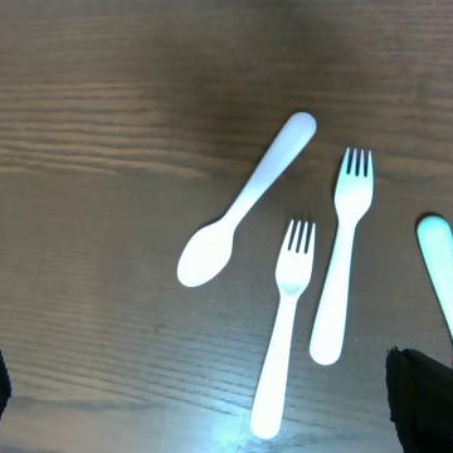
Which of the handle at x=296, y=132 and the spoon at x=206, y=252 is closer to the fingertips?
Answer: The spoon.
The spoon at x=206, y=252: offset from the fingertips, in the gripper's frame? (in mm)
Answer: Right by 12 mm, down by 85 mm and forward by 205 mm.
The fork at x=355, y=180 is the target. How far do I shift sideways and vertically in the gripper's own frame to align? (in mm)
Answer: Right by 120 mm and down by 29 mm.
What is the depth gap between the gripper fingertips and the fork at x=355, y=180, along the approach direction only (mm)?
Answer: 213 mm.
